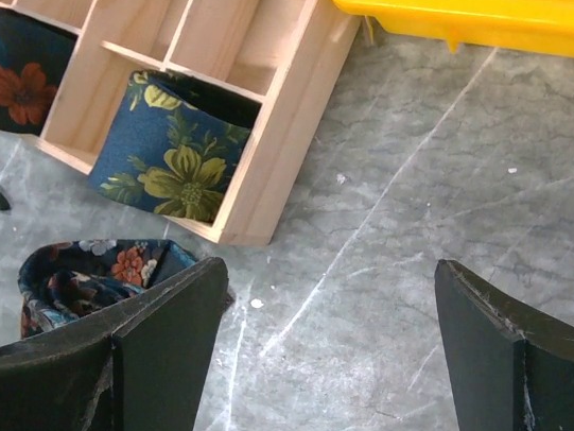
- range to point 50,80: 31.6cm.
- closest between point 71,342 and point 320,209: Point 71,342.
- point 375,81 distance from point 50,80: 20.8cm.
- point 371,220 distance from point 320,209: 3.3cm.
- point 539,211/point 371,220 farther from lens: Point 371,220.
